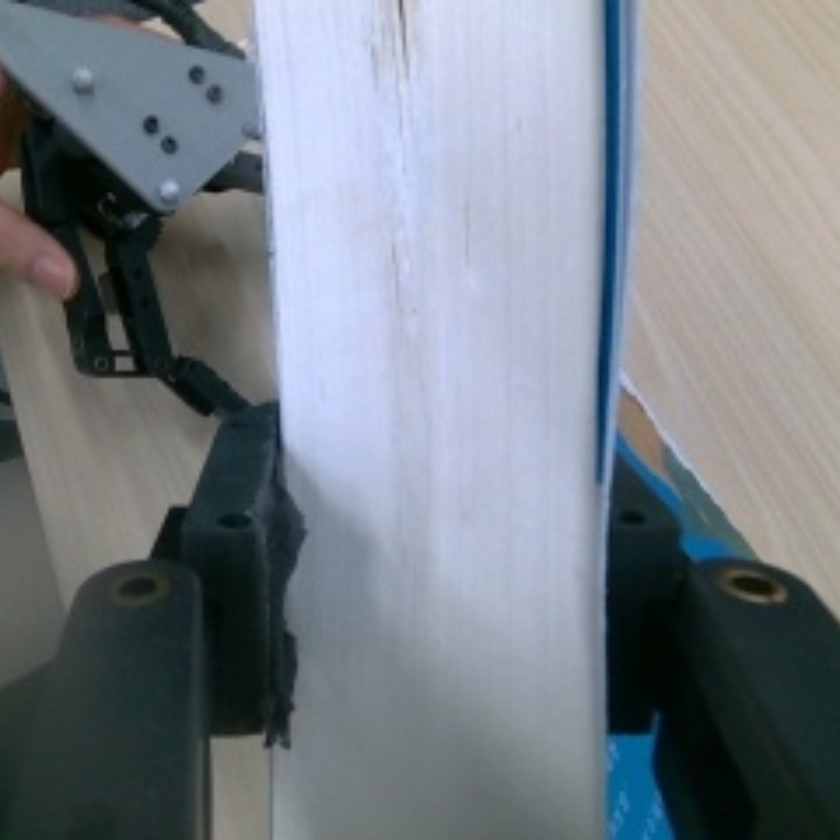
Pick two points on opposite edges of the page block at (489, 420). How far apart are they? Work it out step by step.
Physical span ≈ 3.6 cm
Endpoints: (281, 420), (610, 420)
Apparent span = 610 - 281 = 329 px
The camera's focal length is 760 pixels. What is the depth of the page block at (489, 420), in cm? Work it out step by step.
Distance = focal length · physical span / apparent span = 760 · 3.6 / 329 = 8.3 cm
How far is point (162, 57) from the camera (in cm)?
21.5
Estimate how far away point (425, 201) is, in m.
0.08
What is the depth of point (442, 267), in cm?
7.9
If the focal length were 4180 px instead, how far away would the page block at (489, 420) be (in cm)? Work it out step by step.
Distance = focal length · physical span / apparent span = 4180 · 3.6 / 329 = 45.7 cm
